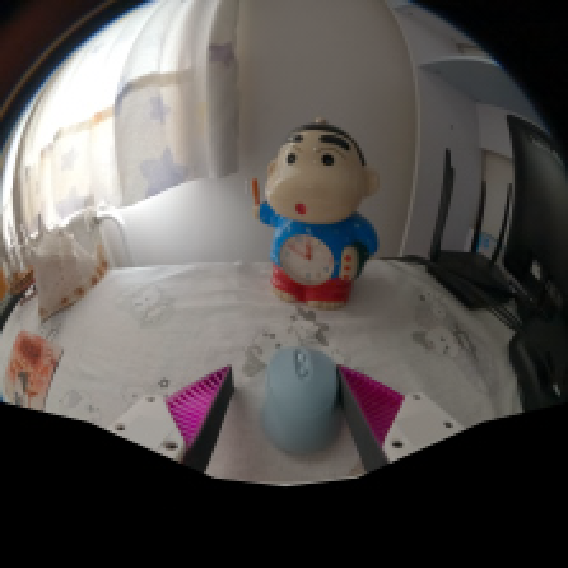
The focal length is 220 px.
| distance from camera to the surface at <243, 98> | 15 inches. |
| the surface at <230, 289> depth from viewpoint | 12 inches. |
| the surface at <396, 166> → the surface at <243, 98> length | 17 inches. |
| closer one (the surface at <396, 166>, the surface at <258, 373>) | The surface at <258, 373>. |
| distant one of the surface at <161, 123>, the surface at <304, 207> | The surface at <161, 123>. |
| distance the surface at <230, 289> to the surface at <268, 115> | 16 inches. |
